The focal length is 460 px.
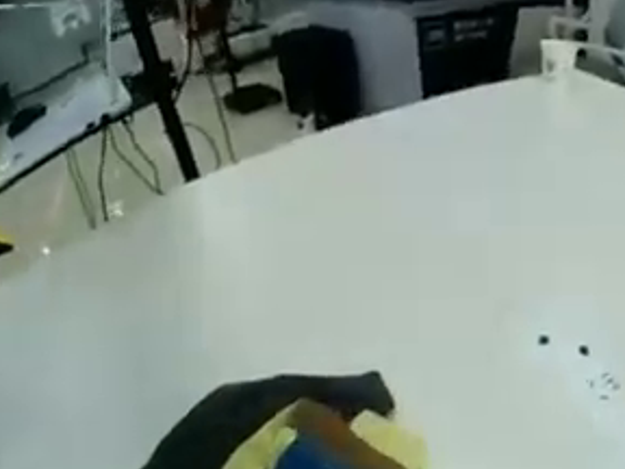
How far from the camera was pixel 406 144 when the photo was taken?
612mm

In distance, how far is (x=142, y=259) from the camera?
517 millimetres

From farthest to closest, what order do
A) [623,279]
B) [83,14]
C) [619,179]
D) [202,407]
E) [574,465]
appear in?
[83,14], [619,179], [623,279], [202,407], [574,465]

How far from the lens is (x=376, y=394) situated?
11.60 inches

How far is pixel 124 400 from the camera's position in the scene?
1.151 feet

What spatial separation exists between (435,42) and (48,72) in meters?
5.247

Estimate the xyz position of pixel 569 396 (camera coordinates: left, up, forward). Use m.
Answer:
(-0.177, -0.108, 0.266)

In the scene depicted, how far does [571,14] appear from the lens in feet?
6.340

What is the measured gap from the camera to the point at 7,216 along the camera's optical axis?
3046mm

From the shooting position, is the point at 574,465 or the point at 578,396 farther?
the point at 578,396

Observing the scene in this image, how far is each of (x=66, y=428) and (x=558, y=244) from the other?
0.488 m

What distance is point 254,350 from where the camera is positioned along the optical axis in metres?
0.367

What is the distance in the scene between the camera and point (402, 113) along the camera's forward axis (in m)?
0.703

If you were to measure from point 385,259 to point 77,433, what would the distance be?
0.323 meters

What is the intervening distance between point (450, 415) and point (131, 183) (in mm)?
2770

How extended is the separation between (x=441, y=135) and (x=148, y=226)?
413mm

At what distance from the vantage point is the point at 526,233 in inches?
16.35

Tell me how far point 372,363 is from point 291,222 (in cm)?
21.9

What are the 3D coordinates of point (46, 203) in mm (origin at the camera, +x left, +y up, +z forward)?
(1965, 300, 2981)

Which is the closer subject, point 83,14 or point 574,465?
point 574,465

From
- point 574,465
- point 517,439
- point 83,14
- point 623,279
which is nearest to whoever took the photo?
point 574,465

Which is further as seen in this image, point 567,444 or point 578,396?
point 578,396

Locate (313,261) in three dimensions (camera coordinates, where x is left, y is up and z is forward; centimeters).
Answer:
(-0.1, -2.6, 44.3)
